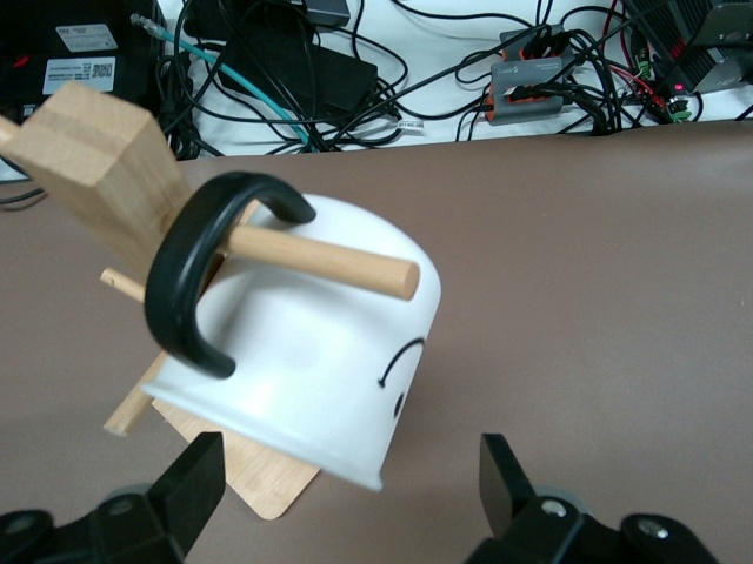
Which direction, left or right, aligns the end effector with the cup seen at <308, 353>?
Options: right | left
Answer:
left
Along the gripper frame's vertical axis, how far is the cup seen at <308, 353> from where the gripper points?
Options: down 4.4 centimeters | up 4.4 centimeters
Answer:
up 4.4 centimeters
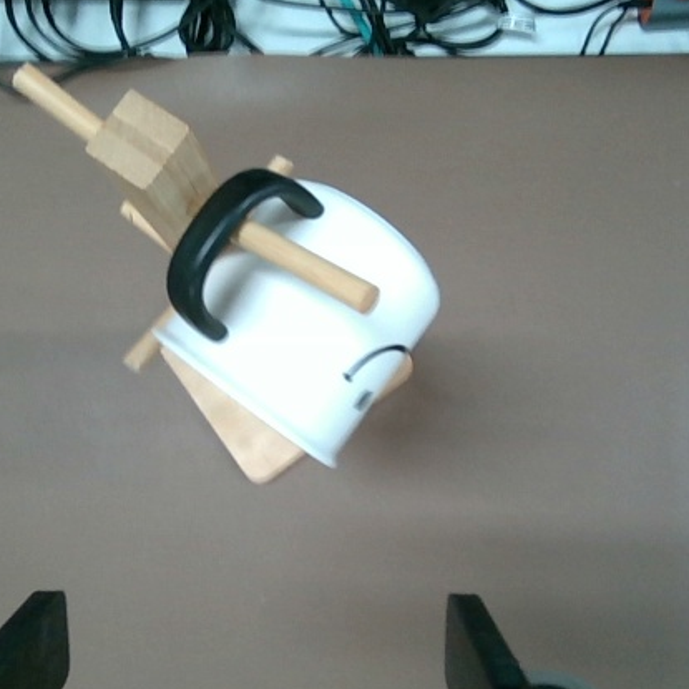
Which direction, left or right, aligns the end effector with the cup seen at <317, 346>?
Options: left | right
Answer:
right
Along the gripper frame's vertical axis, how far is the cup seen at <317, 346> from where the gripper points?
Options: down 7.0 centimeters | up 7.0 centimeters
Answer:
up 7.0 centimeters
